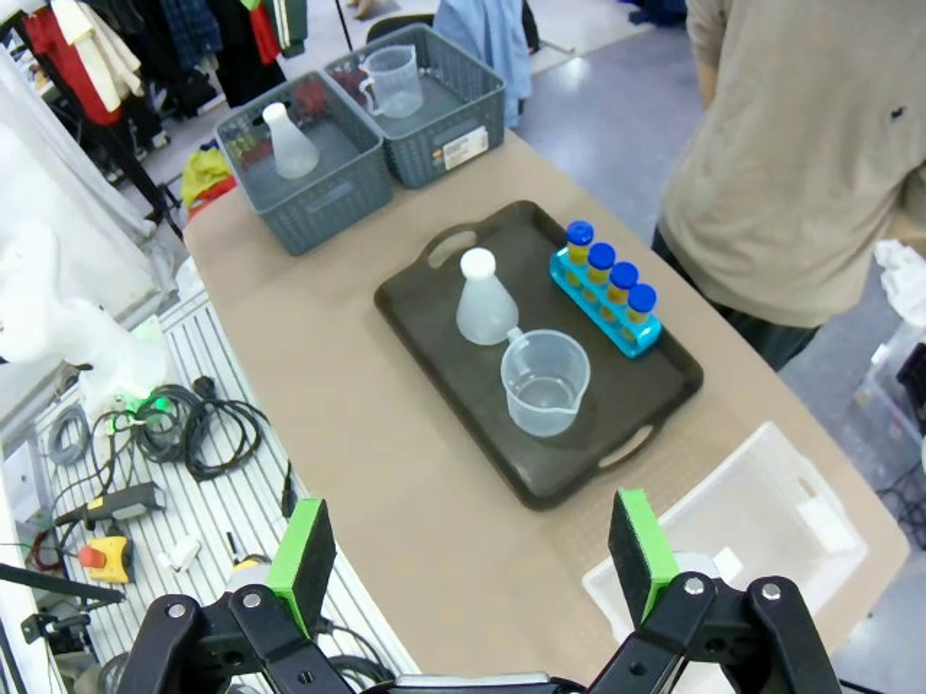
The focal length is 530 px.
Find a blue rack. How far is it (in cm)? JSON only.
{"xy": [644, 333], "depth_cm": 62.5}
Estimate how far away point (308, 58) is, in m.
2.570
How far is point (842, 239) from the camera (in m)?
0.559
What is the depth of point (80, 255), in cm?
158.7
